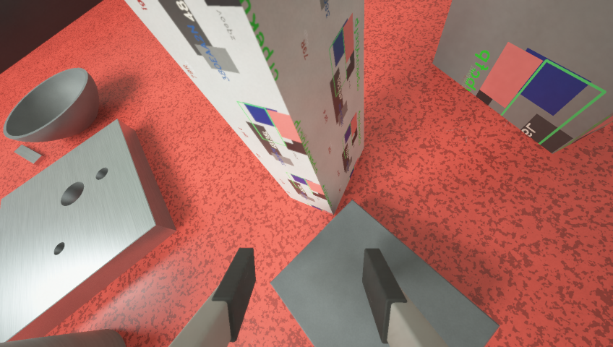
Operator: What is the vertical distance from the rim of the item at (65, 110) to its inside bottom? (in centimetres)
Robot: 3.9
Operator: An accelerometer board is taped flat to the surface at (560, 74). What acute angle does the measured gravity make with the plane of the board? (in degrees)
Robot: 0
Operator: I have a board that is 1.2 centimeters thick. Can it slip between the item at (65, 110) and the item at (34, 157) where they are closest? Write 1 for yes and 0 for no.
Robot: 1
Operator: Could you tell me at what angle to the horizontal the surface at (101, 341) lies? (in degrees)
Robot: 87
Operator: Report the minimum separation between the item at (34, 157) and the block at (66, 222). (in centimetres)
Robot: 6.5
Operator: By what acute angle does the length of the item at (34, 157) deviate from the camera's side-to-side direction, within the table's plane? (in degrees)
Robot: 24
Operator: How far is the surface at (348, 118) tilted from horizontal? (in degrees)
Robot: 90
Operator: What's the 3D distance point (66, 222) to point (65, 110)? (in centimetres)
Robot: 14.7
